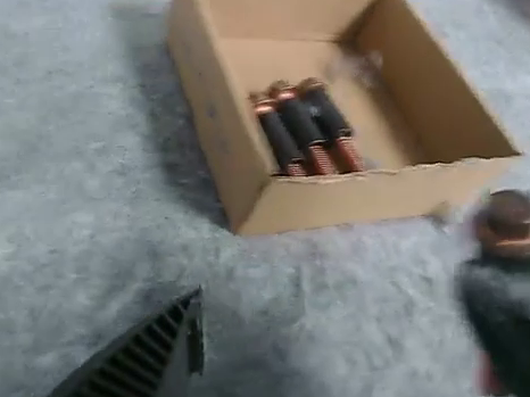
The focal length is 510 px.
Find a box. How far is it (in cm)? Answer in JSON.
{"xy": [213, 87], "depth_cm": 25.7}
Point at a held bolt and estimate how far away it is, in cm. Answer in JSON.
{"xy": [508, 223], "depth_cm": 12.5}
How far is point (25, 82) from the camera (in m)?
0.28
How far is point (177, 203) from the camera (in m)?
0.25
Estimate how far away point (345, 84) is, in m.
0.34
